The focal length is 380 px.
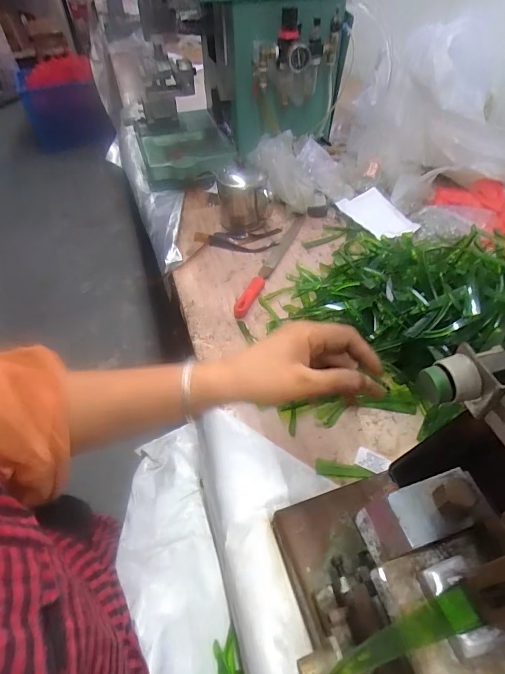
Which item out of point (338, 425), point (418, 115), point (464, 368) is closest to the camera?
point (464, 368)

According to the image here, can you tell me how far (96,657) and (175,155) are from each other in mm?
767

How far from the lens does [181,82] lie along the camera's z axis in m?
0.856

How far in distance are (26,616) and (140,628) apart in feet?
0.618

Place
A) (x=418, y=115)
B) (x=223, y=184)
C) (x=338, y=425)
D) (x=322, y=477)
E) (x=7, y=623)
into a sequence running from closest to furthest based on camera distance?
(x=7, y=623) → (x=322, y=477) → (x=338, y=425) → (x=223, y=184) → (x=418, y=115)

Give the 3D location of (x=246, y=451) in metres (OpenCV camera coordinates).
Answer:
(-0.006, 0.128, 0.420)

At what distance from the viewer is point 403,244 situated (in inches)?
22.64

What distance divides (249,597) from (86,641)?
155mm

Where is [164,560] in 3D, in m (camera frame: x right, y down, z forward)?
(-0.101, 0.256, 0.431)

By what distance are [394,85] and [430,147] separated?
0.135 meters

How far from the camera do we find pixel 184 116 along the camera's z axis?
102.6 cm

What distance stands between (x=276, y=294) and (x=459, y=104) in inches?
20.59

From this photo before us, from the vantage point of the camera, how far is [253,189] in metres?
0.631

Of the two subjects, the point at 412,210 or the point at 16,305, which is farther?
the point at 16,305

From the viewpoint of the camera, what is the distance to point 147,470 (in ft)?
1.772

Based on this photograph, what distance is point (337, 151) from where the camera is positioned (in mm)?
803

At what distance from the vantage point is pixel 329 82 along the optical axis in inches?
29.74

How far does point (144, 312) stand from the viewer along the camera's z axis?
1.768 m

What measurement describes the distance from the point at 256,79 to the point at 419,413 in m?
0.654

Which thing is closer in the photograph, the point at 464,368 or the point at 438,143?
the point at 464,368

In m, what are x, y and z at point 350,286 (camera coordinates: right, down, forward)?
(0.148, -0.076, 0.564)

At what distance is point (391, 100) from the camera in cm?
71.4

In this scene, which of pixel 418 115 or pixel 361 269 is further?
pixel 418 115
